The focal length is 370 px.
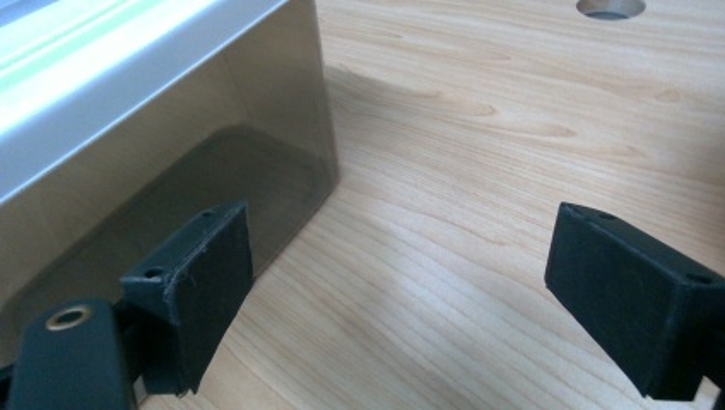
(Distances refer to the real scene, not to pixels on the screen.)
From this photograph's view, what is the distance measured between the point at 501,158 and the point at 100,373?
0.217 meters

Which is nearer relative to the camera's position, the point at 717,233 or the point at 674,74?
the point at 717,233

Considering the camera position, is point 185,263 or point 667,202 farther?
point 667,202

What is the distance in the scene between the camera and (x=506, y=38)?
302 mm

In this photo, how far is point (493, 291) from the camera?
17.3 cm

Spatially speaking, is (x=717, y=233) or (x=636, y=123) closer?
(x=717, y=233)

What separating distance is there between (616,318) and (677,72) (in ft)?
0.852

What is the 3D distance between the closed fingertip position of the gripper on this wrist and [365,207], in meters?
0.104

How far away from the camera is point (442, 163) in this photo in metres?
0.228

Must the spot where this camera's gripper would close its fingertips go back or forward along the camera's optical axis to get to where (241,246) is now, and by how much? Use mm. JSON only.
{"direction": "back", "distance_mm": 25}

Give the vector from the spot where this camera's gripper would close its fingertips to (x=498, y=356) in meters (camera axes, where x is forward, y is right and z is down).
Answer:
(0.044, 0.049, 0.058)

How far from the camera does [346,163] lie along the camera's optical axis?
24.2 centimetres

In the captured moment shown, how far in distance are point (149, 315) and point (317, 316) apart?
0.124m

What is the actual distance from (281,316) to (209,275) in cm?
11.8

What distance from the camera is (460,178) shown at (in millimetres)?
219

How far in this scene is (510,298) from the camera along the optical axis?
17.0 centimetres

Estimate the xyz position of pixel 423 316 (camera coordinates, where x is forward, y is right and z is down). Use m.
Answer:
(0.171, 0.028, 0.052)

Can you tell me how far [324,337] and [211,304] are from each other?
0.357ft

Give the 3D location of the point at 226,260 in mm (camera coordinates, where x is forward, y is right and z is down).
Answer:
(80, -29, 12)

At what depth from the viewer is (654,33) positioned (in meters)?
0.276

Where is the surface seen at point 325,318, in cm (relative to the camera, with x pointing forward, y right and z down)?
(17.9, -1.7, 5.5)

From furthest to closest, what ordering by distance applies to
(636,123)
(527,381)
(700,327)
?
(636,123) > (527,381) > (700,327)

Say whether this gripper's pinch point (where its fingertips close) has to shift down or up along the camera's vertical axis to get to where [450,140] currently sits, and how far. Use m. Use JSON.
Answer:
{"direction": "up", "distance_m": 0.047}

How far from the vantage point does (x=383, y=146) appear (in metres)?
0.246

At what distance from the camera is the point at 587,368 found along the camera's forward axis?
14.8cm

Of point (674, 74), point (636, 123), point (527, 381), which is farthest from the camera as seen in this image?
point (674, 74)

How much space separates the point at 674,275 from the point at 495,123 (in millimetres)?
195
